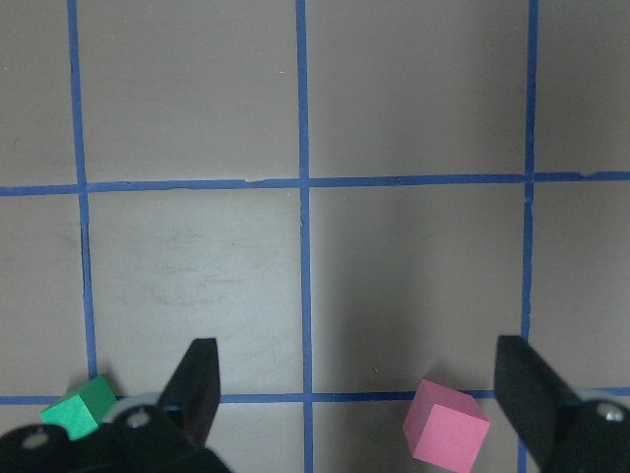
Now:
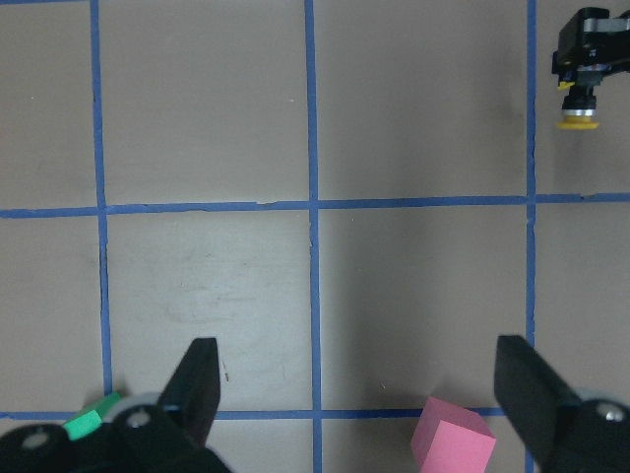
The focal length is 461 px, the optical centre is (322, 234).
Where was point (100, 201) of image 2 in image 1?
[81, 178]
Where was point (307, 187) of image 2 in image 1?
[297, 164]
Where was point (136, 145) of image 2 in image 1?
[117, 119]
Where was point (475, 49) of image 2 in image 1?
[475, 19]
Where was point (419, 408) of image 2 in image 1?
[412, 391]
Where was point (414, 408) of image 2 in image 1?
[407, 391]
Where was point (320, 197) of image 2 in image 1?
[311, 175]
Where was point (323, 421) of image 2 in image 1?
[314, 404]
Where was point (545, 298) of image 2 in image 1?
[542, 279]
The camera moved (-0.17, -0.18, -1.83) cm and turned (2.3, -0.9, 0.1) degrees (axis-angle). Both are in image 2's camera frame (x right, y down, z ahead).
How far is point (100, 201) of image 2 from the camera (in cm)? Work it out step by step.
Same point in image 1: (81, 178)
Lens distortion: small
Corrected for the turn = (81, 178) rotated by (-2.3, 0.9, -0.1) degrees = (91, 197)
Shift in x = 91 - 100 = -9 px, too small to triangulate
Estimated depth ≈ 51.6 cm
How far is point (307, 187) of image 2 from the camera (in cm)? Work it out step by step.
Same point in image 1: (297, 164)
Lens distortion: small
Corrected for the turn = (297, 164) rotated by (-2.3, 0.9, -0.1) degrees = (304, 183)
Shift in y = 183 - 187 = -4 px, too small to triangulate
Estimated depth ≈ 51.0 cm
